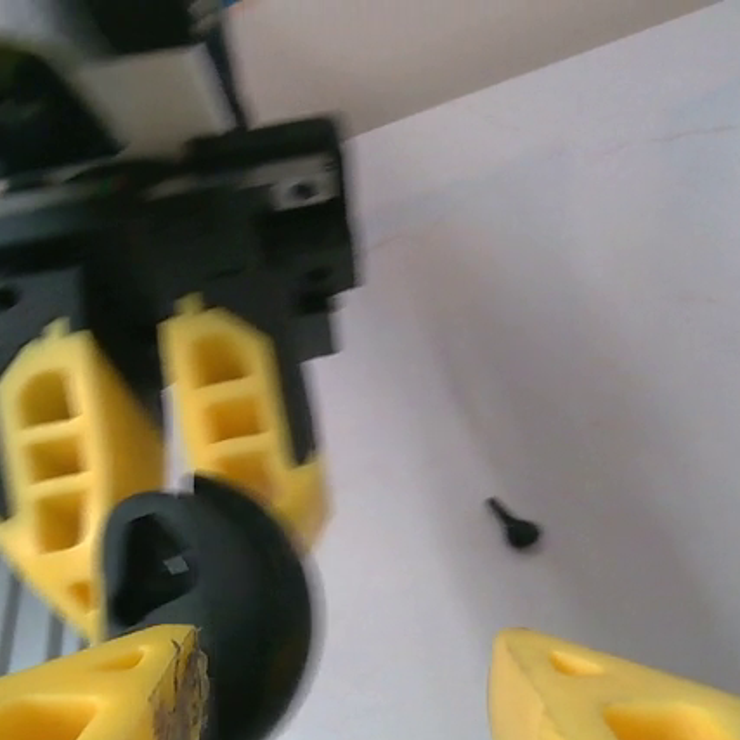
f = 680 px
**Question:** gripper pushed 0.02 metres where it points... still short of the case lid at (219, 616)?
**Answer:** No.

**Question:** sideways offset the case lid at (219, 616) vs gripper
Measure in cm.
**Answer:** left 1.9

